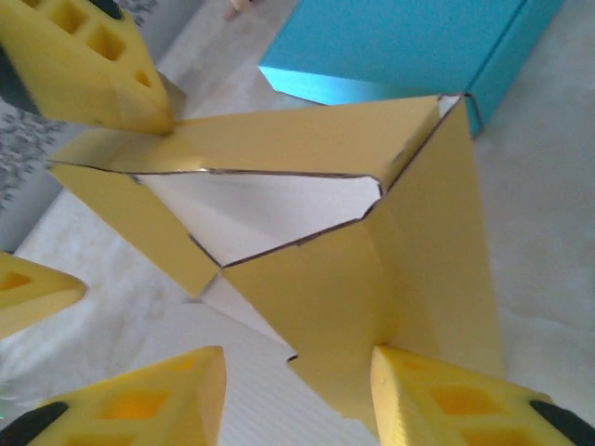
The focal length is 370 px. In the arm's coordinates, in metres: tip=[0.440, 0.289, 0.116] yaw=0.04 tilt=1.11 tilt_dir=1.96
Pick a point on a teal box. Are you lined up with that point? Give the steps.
Teal box: at (409, 46)
Where the gripper would land, going straight down: (308, 367)
Error right in the picture ~ 0.036 m
Error up in the picture ~ 0.187 m
Picture right, in the arm's axes = (cos(yaw), sin(yaw)) = (cos(0.04), sin(0.04)) = (0.999, 0.040)
Picture up, in the arm's axes = (-sin(yaw), cos(yaw)) = (-0.040, 0.999)
Move = error right * picture right + error up * picture up = 0.036 * (0.999, 0.040) + 0.187 * (-0.040, 0.999) = (0.028, 0.188) m
New position = tip + move = (0.440, 0.289) + (0.028, 0.188) = (0.468, 0.477) m
Length of the move = sqrt(0.028**2 + 0.188**2) = 0.190 m
Lined up (within 0.02 m)? 0.190 >= 0.02, so no
